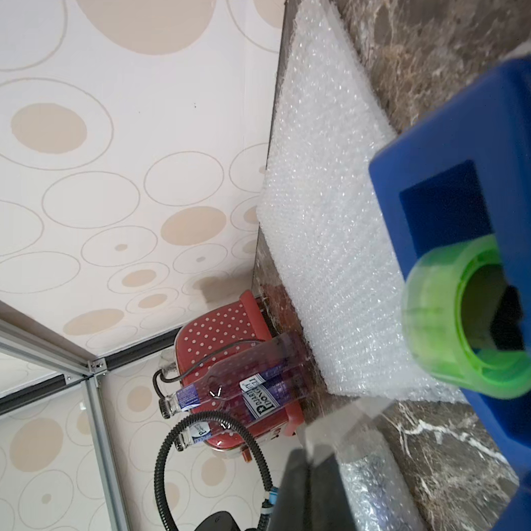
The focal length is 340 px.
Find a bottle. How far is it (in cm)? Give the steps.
Position in the image: (254, 366)
Edges: (223, 359), (239, 393)
Apparent span = sqrt((239 - 223)^2 + (393 - 359)^2) = 38 px
Actual span: about 5.1 cm
Depth = focal length * actual span / apparent span = 340 * 5.1 / 38 = 45.6 cm
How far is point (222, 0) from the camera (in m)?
0.289
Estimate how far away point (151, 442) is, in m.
0.830
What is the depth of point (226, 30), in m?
0.312
